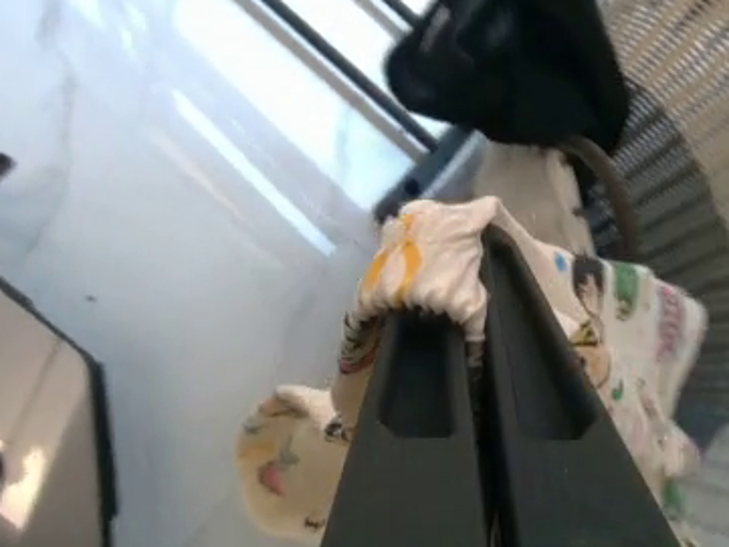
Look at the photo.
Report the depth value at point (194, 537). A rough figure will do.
About 26 inches.
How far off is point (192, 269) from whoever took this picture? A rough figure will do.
About 28 inches.
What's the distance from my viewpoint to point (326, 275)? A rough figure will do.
About 30 inches.
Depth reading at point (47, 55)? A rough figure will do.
About 28 inches.
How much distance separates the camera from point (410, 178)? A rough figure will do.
About 31 inches.
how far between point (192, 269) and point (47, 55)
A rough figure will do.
About 11 inches.
